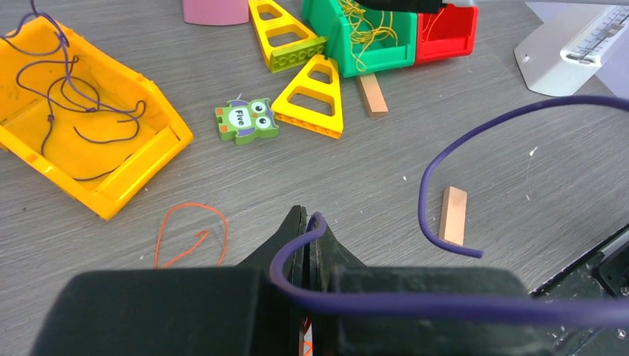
- So if the yellow triangle located at (294, 114) were to go to where the wooden block located at (455, 196) is, what's that move in the camera's left/right, up/down and forward/back? Measure in cm.
- Right: 20.3 cm; down: 10.4 cm; back: 0.1 cm.
- right or left: where does the wooden block located at (455, 196) have to go to get to the owl toy?
- Left.
- Toward the owl toy, does the wooden block located at (455, 196) need to move up or down in the image?
- Up.
- Does the wooden block located at (455, 196) measure less than 1 cm in width? Yes or no?
- No.
- Hey, quick question: would the owl toy be narrow enough for the gripper if the fingers open to 10 cm? Yes or no?
- Yes.
